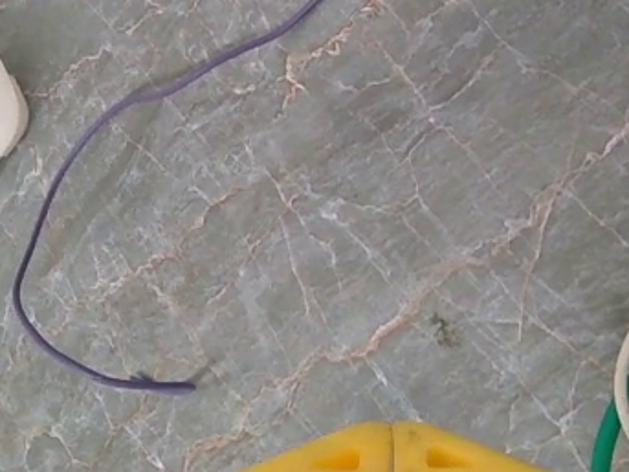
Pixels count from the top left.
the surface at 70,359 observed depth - 0.241m
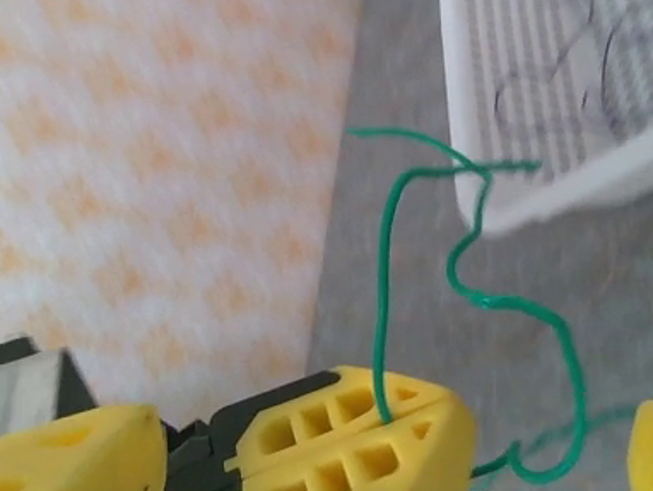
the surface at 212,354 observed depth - 0.804m
